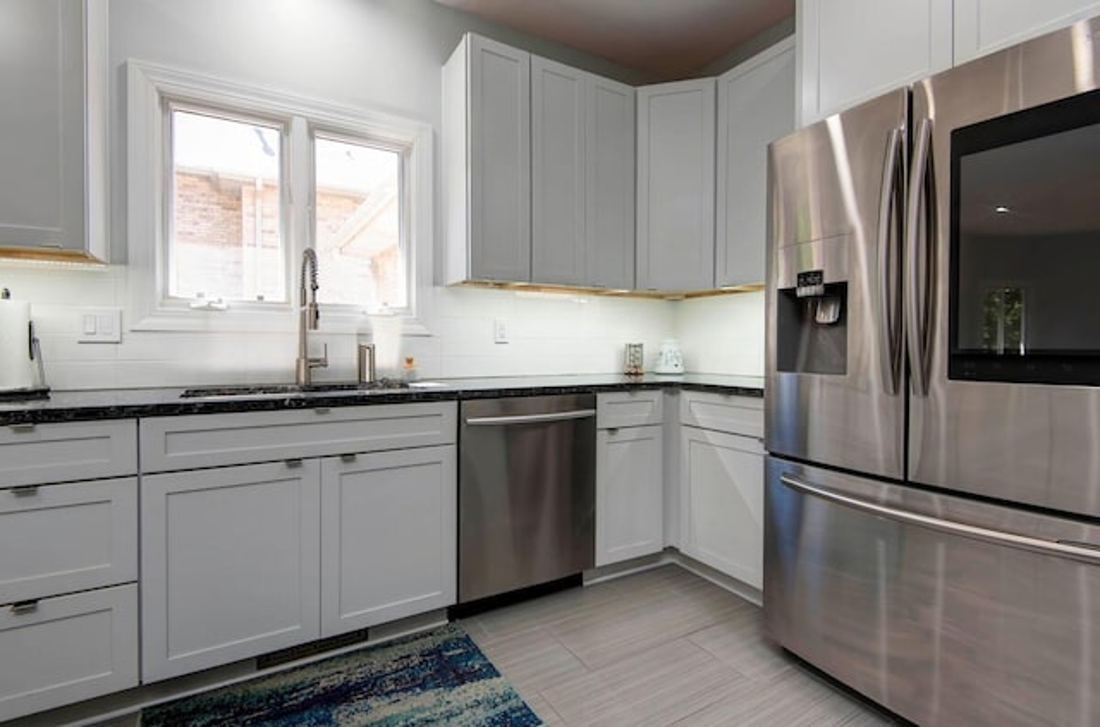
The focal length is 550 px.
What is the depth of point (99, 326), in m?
2.059
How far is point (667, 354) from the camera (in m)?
3.340
